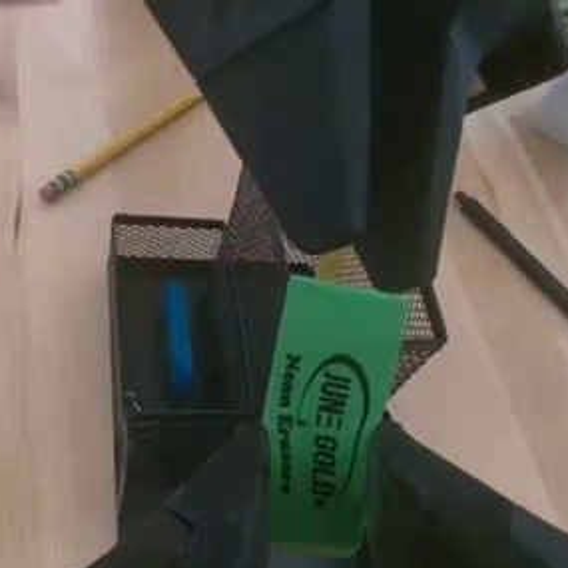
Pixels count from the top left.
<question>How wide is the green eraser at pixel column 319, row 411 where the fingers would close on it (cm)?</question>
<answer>1.7 cm</answer>
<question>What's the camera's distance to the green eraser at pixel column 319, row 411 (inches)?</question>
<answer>3.9 in</answer>
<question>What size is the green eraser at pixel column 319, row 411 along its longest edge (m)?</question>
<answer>0.041 m</answer>
